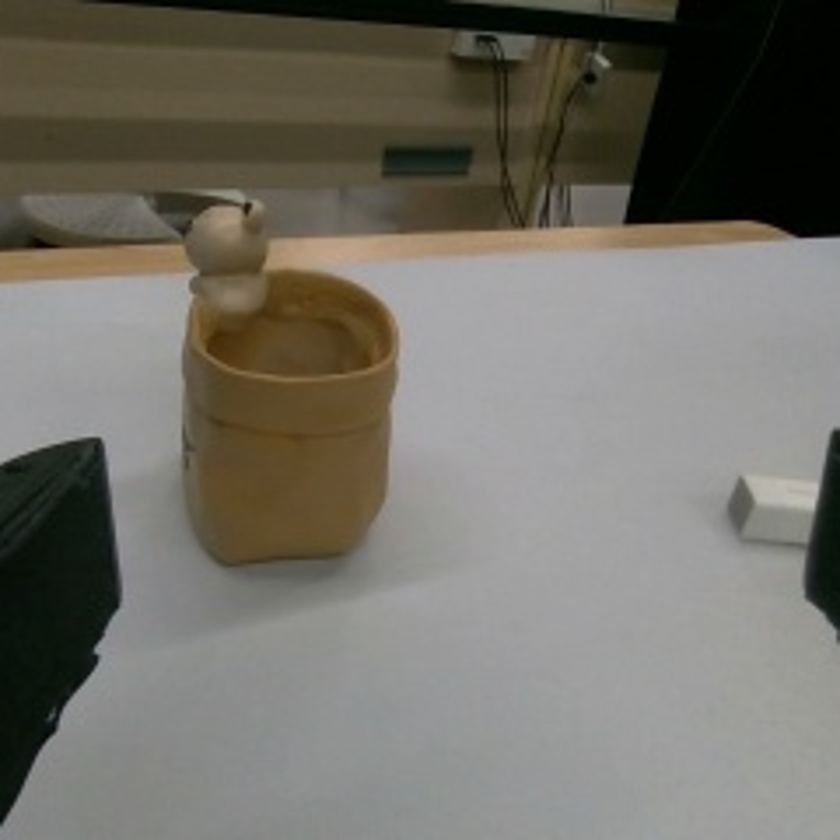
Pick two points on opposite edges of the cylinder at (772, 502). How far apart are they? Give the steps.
Actual size ≈ 2.5 cm
Opposite edges: (769, 540), (775, 477)
Apparent size = √((775 - 769)² + (540 - 477)²) = 63 px
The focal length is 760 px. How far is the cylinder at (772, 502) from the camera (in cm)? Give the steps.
Depth = focal length × actual size / apparent size = 760 × 2.5 / 63 = 30.2 cm
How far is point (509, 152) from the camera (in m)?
1.676
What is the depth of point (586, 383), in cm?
39.0
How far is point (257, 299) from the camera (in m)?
0.250
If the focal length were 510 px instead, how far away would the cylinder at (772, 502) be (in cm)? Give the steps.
Depth = focal length × actual size / apparent size = 510 × 2.5 / 63 = 20.2 cm
